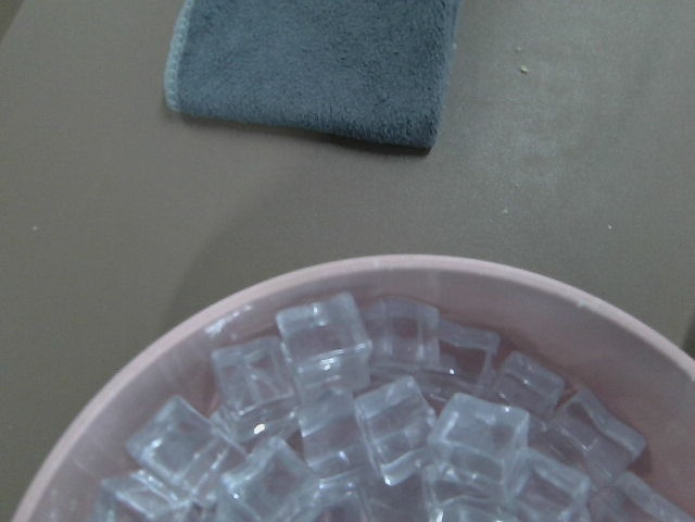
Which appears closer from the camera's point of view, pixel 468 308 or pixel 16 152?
pixel 468 308

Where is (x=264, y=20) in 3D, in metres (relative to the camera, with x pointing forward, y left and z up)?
(0.228, 0.038, 0.109)

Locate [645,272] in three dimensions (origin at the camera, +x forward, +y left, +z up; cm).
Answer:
(22.2, -13.2, -0.6)

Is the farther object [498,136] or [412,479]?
[498,136]

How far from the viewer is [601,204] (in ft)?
0.743

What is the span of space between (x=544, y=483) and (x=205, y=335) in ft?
0.388

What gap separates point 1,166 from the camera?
9.04 inches

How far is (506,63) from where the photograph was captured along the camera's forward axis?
0.773 feet

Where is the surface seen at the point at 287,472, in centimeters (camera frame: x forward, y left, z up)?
(15.6, 1.9, -6.6)

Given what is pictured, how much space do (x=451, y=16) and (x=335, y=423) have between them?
0.597ft

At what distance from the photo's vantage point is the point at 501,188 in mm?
227

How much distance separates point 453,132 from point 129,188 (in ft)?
0.492

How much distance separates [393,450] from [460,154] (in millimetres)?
135

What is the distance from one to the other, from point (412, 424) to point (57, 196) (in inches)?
7.31

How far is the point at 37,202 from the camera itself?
0.227 meters

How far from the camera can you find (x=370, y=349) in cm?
17.0

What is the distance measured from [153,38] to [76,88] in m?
0.043

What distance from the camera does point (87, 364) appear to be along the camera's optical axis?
0.713 ft

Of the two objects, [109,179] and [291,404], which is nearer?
[291,404]

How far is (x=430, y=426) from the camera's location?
16.0 cm

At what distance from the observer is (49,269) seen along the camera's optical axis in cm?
22.3

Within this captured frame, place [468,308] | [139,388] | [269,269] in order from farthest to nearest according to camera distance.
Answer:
[269,269], [468,308], [139,388]

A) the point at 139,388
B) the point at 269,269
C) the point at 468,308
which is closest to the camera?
the point at 139,388
